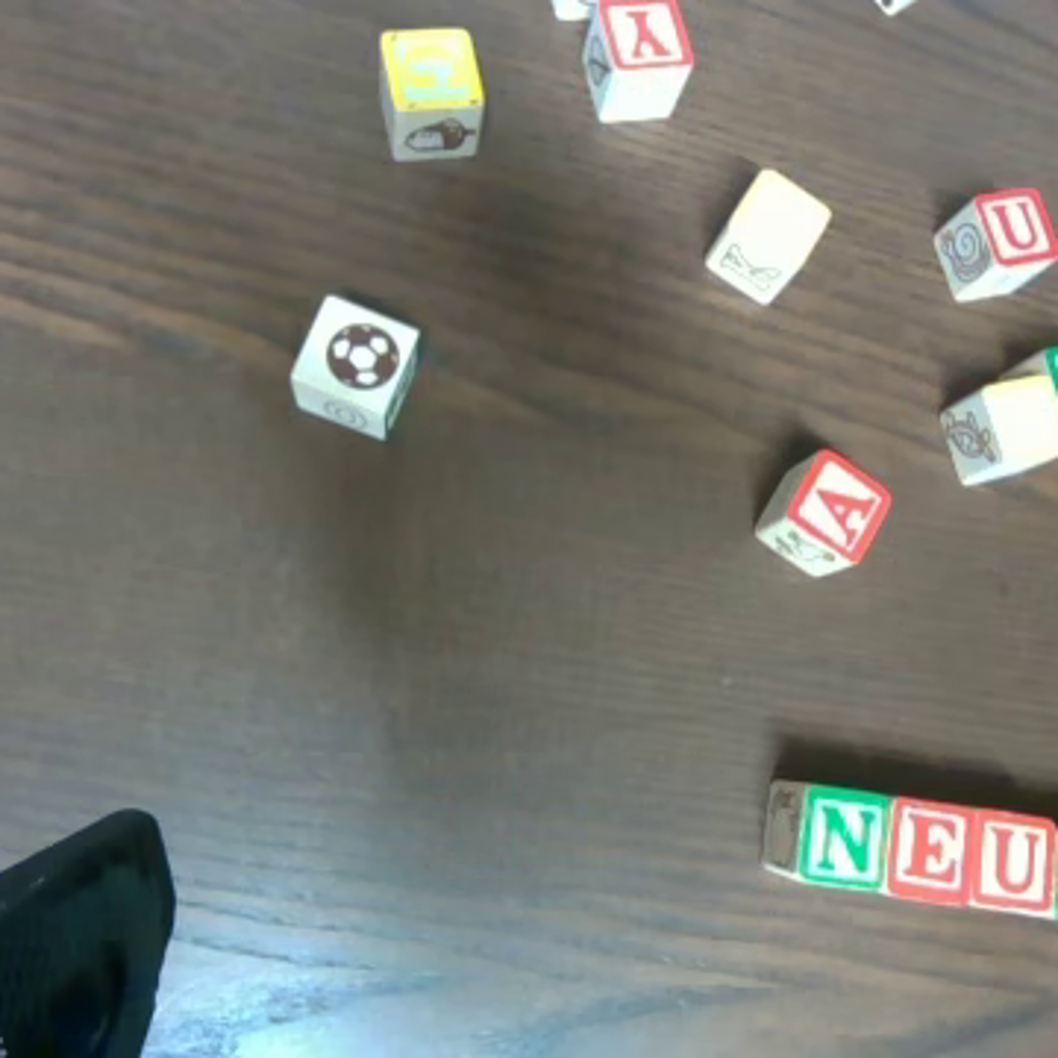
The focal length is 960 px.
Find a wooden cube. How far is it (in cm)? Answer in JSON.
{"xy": [756, 254], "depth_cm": 33.9}
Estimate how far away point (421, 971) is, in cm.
28.8
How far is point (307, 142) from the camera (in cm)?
33.3
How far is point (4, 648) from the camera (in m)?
0.28
